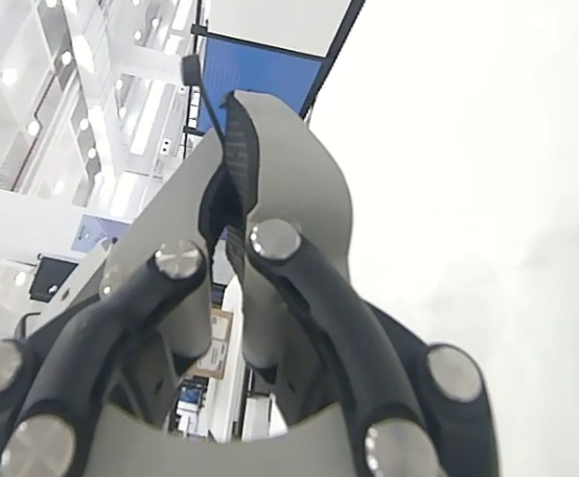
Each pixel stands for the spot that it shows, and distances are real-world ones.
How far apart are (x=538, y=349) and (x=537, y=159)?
0.076 meters

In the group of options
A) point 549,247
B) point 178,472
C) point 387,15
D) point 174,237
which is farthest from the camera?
point 387,15

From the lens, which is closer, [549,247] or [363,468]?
[363,468]

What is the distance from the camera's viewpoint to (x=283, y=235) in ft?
0.290

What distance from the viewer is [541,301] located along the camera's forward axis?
199 mm

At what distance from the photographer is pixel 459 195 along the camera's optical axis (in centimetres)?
26.4

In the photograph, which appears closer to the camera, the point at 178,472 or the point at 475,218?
the point at 178,472

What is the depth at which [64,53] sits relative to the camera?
15.799ft

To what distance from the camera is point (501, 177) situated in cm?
23.0

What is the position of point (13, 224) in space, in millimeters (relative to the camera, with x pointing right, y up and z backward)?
(-1965, 118, -3216)

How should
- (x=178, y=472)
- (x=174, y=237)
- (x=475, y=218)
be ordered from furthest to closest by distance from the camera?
(x=475, y=218)
(x=174, y=237)
(x=178, y=472)

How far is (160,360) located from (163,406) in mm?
10

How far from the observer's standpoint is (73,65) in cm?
500.5

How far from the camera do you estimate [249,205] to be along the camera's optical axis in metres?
0.104

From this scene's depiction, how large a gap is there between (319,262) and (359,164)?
36.6cm

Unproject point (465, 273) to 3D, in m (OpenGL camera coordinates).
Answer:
(0.088, -0.014, -0.253)

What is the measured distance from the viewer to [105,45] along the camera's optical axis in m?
5.024

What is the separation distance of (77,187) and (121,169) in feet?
1.877

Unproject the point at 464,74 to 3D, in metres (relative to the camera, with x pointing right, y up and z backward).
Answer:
(0.105, 0.101, -0.272)

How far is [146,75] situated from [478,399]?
19.744ft

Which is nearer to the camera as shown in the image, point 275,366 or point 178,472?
point 178,472

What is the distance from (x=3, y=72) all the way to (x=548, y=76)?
5.009m

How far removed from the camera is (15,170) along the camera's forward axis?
4757 mm
